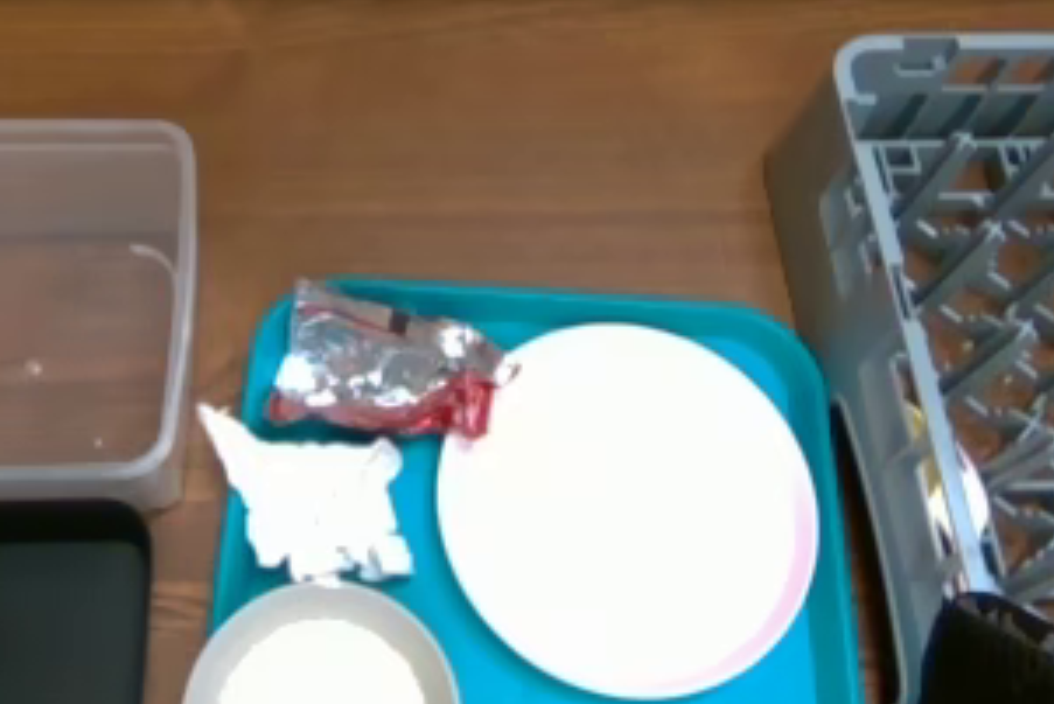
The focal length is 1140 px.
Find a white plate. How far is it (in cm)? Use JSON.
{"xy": [628, 506], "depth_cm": 57.3}
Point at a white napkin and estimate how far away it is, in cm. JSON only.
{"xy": [306, 481], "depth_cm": 55.7}
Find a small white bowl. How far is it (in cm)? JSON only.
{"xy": [355, 604], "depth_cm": 53.1}
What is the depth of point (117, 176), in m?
0.599
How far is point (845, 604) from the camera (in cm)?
54.1
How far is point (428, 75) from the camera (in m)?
0.717
